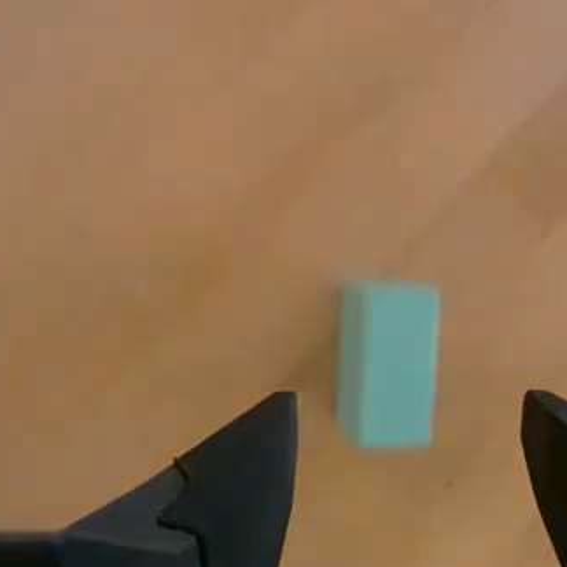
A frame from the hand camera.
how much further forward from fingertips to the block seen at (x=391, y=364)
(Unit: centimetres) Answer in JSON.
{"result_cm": 10.7}
